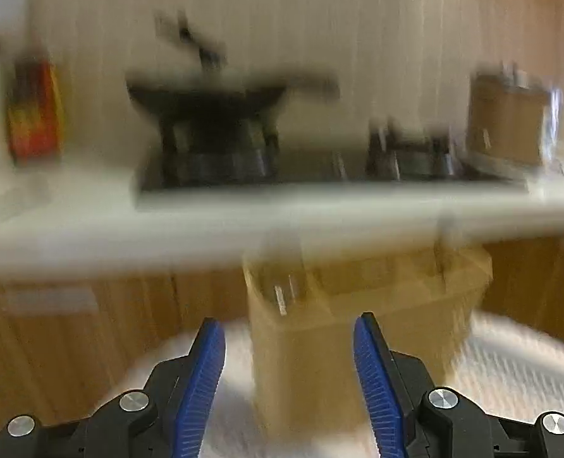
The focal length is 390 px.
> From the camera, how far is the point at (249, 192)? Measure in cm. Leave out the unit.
55
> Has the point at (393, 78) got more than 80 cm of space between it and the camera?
Yep
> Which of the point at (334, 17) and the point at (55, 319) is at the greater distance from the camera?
point at (334, 17)
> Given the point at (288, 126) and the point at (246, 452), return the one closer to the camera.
point at (246, 452)
